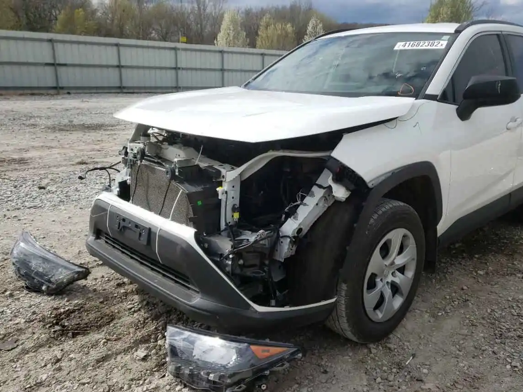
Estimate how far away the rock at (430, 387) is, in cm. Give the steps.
Endpoints: (420, 386), (438, 389)
Real size ≈ 9.9 cm
Size in pixels = √((438 − 420)² + (389 − 386)²) = 18 px
Focal length ≈ 470 px
Distance = focal length × real size / size in pixels = 470 × 9.9 / 18 = 258.5 cm
